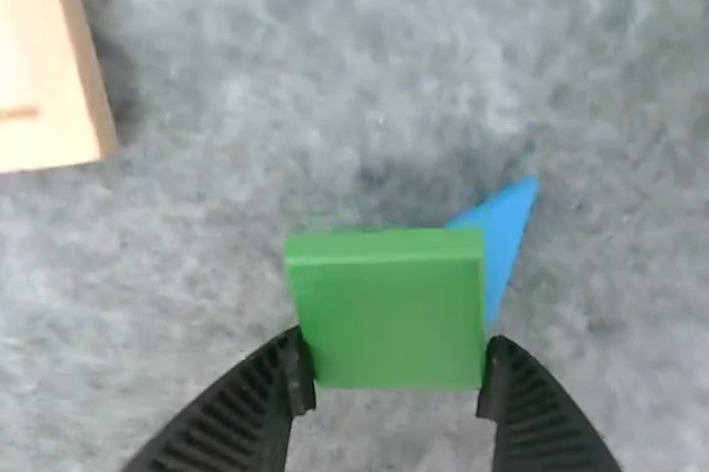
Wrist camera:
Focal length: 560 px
Operator: Give your best guess for how wide the green square is. (in centimeters) Digits only.
Robot: 3.6
Operator: Give me the range from the camera to the green square. (in centimeters) Digits only.
Robot: 10.9
Operator: Depth reading at the light blue triangle, in centimeters? Digits only.
Robot: 12.1
